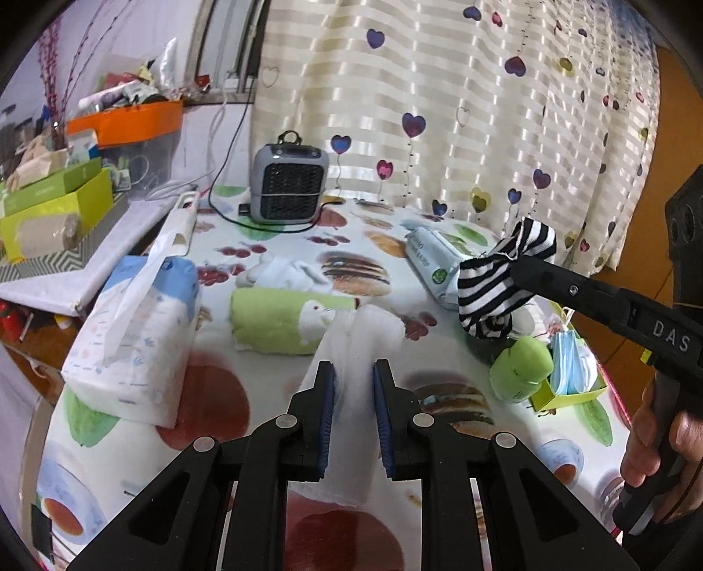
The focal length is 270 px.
camera-to-pixel <517, 257> distance: 4.8 inches
Euclidean pixel <316, 292>–pixel <314, 530>: 8.0 inches
distant one of pixel <344, 318>, pixel <316, 292>: Pixel <316, 292>
range to pixel <353, 475>: 4.3 inches
